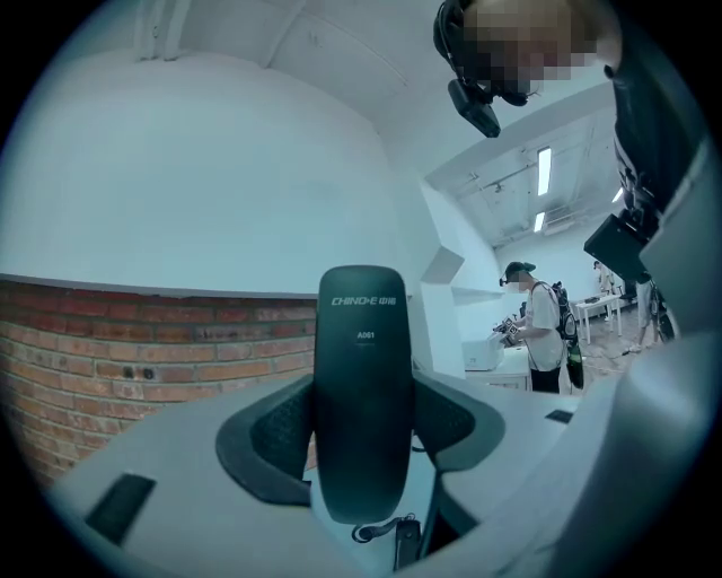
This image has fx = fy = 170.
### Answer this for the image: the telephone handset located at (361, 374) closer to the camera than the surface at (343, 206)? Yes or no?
Yes.

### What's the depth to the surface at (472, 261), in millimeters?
1978 mm.

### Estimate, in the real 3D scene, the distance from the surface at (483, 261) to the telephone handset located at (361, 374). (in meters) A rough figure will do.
3.45 m.

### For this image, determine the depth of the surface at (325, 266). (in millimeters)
560 mm.

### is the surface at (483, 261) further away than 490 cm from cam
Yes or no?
No.

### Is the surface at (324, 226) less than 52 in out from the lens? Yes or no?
Yes.

